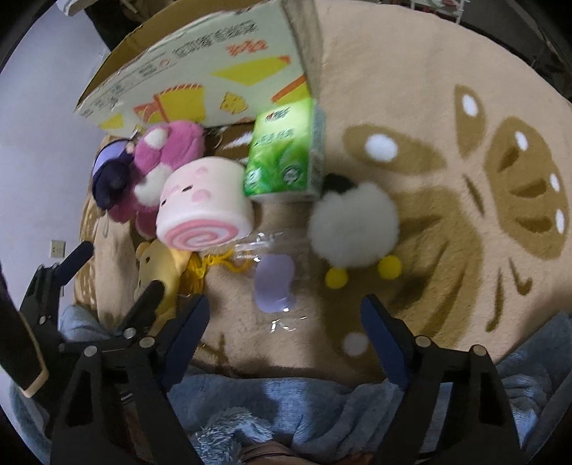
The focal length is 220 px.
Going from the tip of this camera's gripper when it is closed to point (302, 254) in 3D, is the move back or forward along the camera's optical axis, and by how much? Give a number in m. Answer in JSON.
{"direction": "forward", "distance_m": 0.041}

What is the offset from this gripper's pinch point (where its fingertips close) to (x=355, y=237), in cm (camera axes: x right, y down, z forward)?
(4.3, -3.7, 0.4)

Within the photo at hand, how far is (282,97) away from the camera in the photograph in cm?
14.8

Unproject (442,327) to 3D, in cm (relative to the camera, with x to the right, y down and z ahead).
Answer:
(12.7, 7.2, 13.4)

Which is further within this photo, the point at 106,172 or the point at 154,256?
the point at 154,256

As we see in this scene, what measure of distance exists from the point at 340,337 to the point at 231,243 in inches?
4.76

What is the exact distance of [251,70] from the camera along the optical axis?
4.69 inches

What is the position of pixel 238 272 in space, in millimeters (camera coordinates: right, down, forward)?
(-39, 30, 185)

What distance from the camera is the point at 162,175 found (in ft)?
0.554

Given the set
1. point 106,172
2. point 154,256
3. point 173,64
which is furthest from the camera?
point 154,256

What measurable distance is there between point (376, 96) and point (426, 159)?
0.076 m

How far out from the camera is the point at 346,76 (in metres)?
0.171

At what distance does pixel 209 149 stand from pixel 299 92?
4.32 inches

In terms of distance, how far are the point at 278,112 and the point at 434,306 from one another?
194 millimetres

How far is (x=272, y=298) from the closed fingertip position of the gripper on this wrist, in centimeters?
3.2

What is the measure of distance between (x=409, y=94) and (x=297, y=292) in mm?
211

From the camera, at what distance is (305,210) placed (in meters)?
0.172

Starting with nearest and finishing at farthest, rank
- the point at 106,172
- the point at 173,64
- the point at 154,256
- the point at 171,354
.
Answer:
the point at 171,354 → the point at 173,64 → the point at 106,172 → the point at 154,256

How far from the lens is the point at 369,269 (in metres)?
0.155

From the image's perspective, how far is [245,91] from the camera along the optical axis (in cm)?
14.3

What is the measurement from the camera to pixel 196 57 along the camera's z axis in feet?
0.333

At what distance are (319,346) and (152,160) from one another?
0.681 feet

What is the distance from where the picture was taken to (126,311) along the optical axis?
0.227m

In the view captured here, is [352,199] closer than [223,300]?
Yes

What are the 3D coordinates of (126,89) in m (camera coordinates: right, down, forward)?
(-0.136, -0.127, 0.118)

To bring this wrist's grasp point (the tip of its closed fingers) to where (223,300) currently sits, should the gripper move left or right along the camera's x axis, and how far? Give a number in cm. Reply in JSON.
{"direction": "left", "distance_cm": 5.6}

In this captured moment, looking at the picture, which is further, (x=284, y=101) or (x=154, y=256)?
(x=154, y=256)
